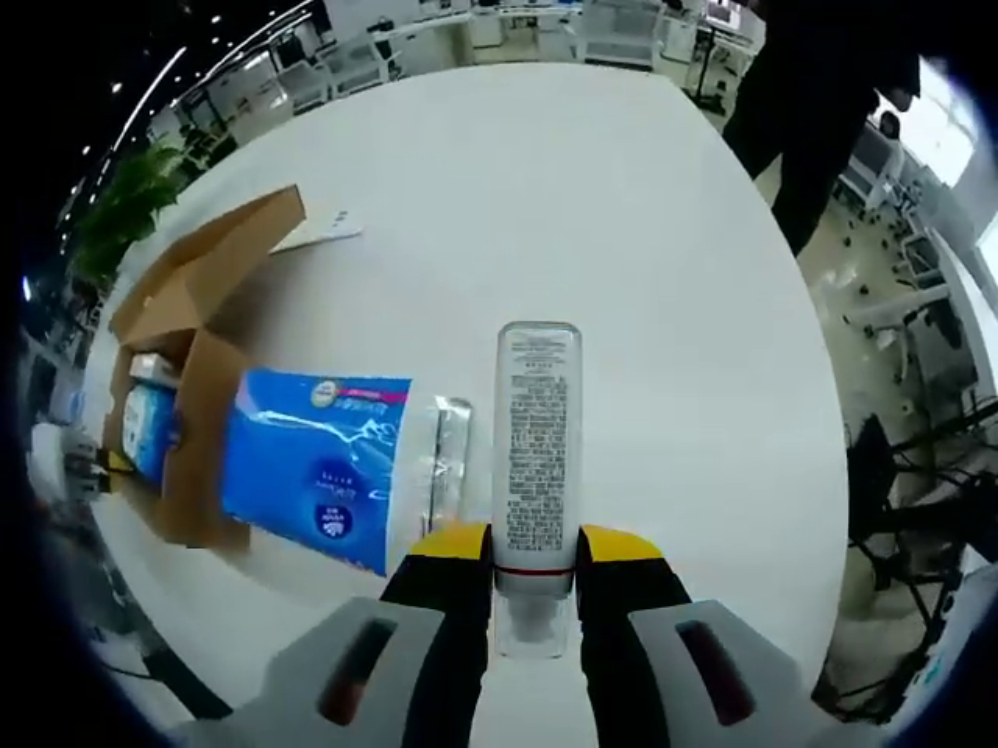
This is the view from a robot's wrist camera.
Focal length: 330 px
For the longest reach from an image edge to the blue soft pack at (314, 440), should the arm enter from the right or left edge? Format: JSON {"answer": "right"}
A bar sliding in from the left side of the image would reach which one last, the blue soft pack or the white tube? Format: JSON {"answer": "the white tube"}
